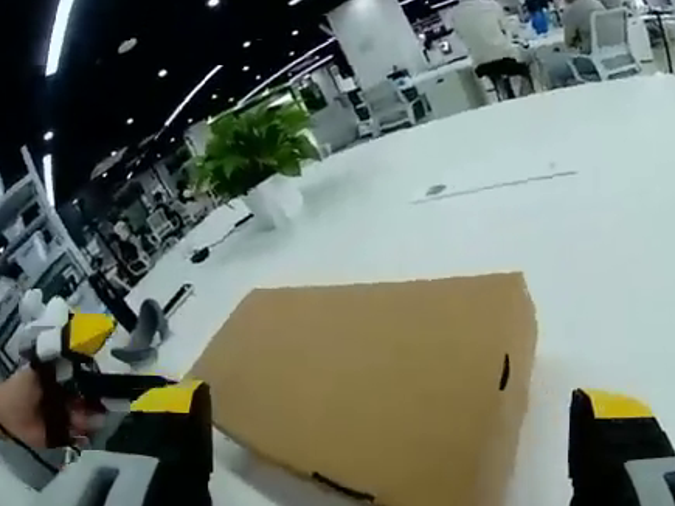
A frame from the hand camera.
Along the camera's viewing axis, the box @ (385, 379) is 0.6 feet out.
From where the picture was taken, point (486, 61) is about 6.6 feet away.
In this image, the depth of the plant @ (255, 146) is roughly 2.5 feet.
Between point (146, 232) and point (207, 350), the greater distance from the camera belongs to point (146, 232).
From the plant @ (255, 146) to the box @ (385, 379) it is 2.3 feet.
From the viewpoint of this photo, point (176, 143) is 18.4 feet away.
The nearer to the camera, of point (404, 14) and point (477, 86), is point (477, 86).
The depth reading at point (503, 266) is 1.1 feet.
